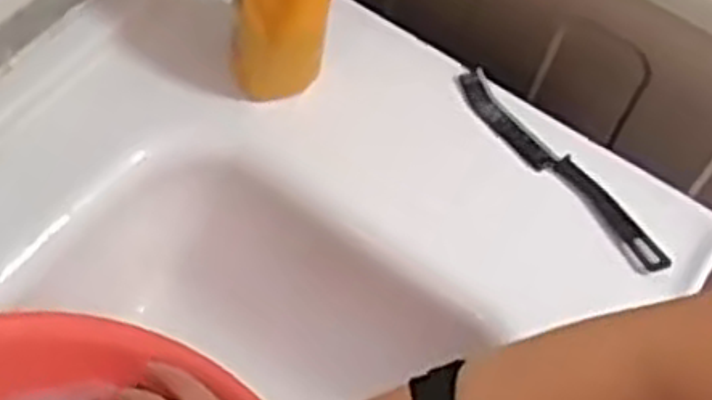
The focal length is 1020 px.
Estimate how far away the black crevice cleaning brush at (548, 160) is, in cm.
78.8
